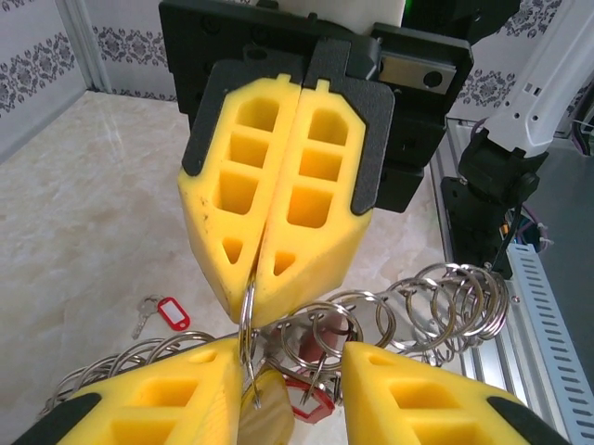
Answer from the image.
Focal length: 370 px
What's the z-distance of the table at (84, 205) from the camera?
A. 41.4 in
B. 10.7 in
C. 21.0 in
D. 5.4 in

C.

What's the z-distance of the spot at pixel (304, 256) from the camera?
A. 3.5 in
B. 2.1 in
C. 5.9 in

A.

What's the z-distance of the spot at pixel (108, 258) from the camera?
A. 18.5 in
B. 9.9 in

A.

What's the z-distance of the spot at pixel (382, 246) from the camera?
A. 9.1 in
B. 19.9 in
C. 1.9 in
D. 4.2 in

B.

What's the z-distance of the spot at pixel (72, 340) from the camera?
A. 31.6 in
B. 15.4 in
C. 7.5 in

B.

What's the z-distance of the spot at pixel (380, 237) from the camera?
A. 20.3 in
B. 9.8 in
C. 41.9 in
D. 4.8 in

A.

